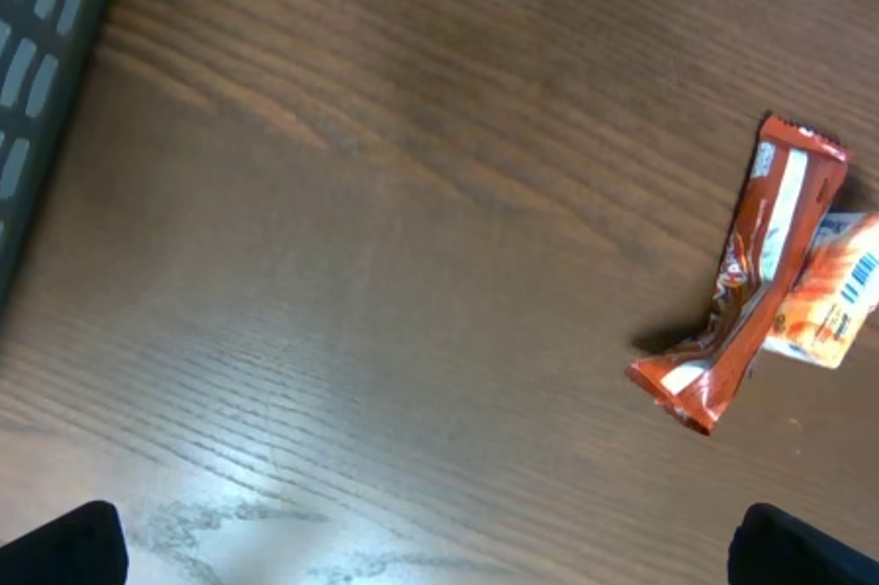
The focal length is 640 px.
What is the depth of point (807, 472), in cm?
36.2
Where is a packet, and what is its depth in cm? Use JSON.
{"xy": [692, 378], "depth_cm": 31.5}
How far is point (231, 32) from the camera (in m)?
0.318
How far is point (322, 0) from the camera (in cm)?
32.0
